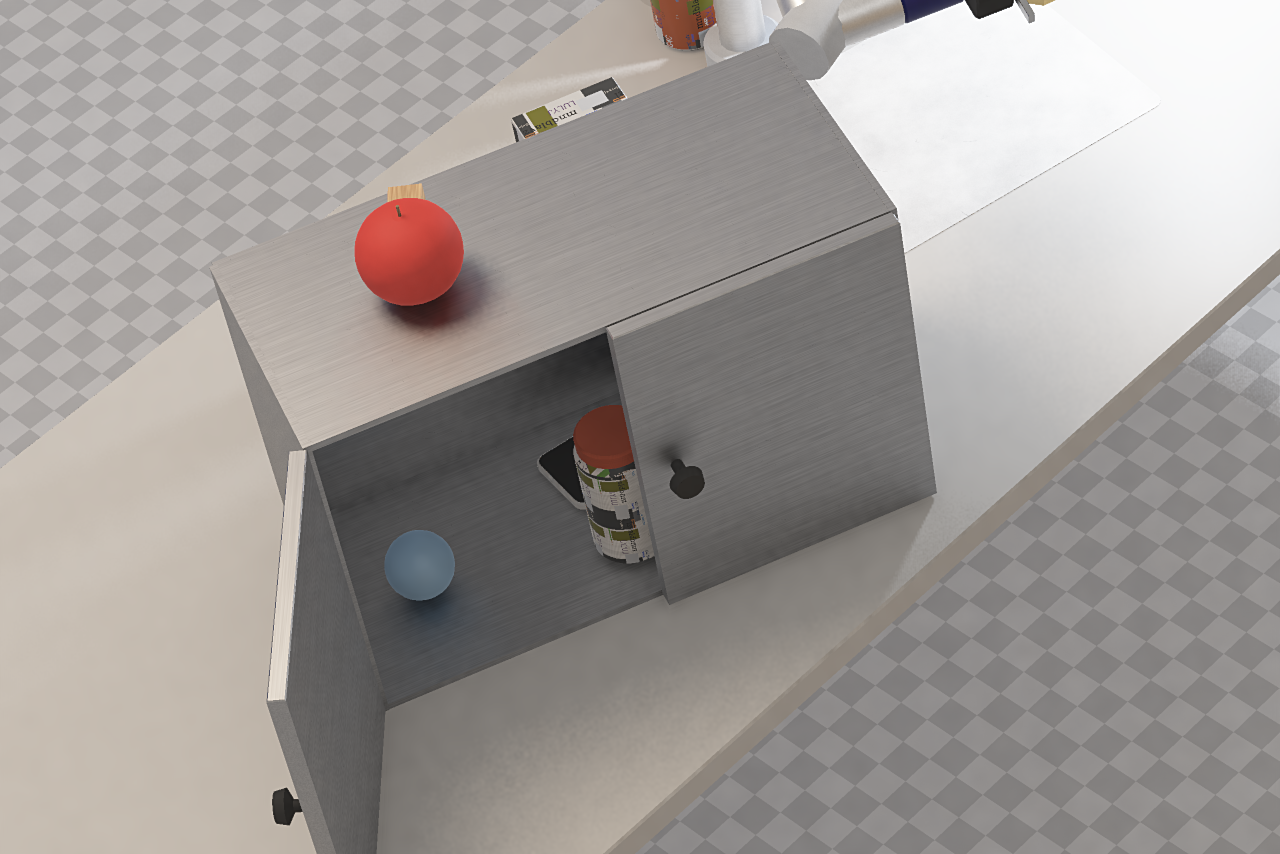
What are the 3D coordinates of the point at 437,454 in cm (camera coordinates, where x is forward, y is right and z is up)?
(339.4, -16.8, -2.3)

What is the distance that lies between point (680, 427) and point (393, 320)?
0.775ft

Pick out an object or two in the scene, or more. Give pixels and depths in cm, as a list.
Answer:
- jar (611, 486): 322.5 cm

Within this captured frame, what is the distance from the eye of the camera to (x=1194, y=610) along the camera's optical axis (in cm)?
397.6

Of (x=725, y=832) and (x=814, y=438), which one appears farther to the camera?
(x=725, y=832)

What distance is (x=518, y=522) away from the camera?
3348 mm

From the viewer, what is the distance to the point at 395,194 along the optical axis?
3.15m

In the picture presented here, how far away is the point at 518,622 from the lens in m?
3.27

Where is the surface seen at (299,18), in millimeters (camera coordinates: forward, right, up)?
(4766, -396, 475)

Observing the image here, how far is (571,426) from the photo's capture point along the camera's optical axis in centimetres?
341.3

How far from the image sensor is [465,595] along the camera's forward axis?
330.3 cm

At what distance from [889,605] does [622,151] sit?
419mm

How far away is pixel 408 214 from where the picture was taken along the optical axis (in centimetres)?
305.7

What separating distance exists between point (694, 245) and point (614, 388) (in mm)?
348

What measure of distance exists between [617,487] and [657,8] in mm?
631

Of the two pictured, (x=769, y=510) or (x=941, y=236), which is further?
(x=941, y=236)

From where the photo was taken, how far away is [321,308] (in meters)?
3.11
